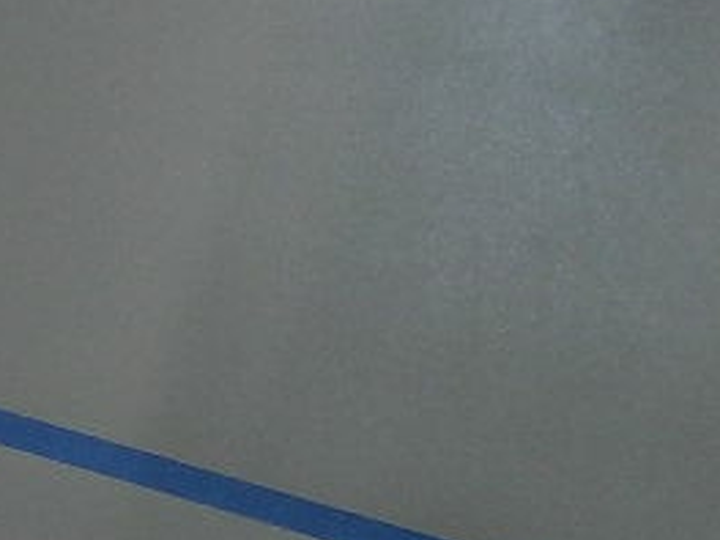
- the spot at pixel (x=488, y=327) observed depth: 0.381m
- the spot at pixel (x=45, y=160) depth: 0.395m
- point-to-point distance the spot at pixel (x=45, y=160)–the spot at pixel (x=537, y=283): 0.157m
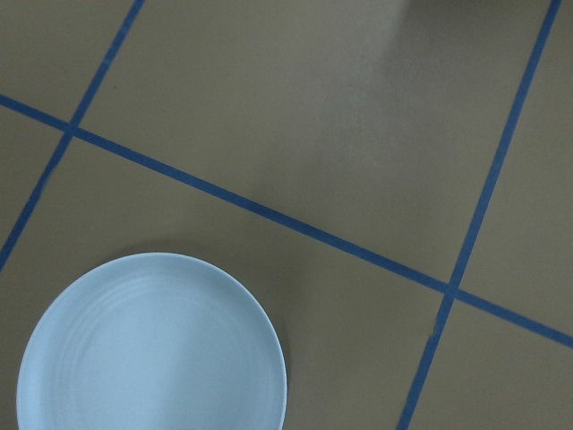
- the spot at pixel (x=267, y=163) observed depth: 0.407m
- the spot at pixel (x=356, y=134) depth: 0.412m
- point-to-point distance the spot at pixel (x=267, y=163)–the spot at pixel (x=474, y=259): 0.220m
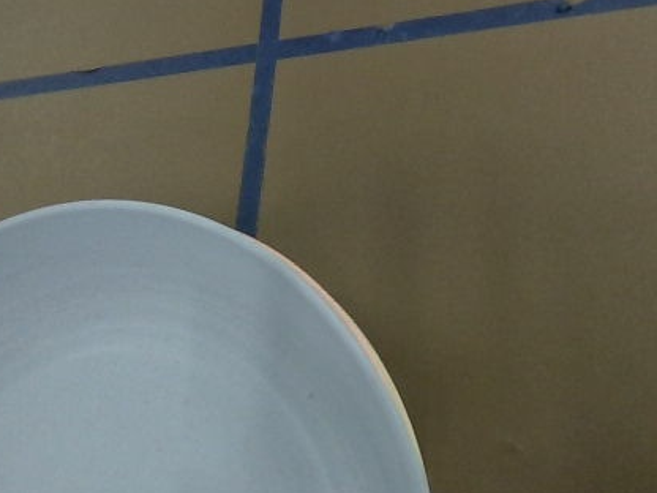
- the spot at pixel (x=54, y=54) observed depth: 0.373m
- the spot at pixel (x=428, y=473) depth: 0.240m
- point-to-point distance the spot at pixel (x=207, y=340)–the spot at pixel (x=0, y=312): 0.066m
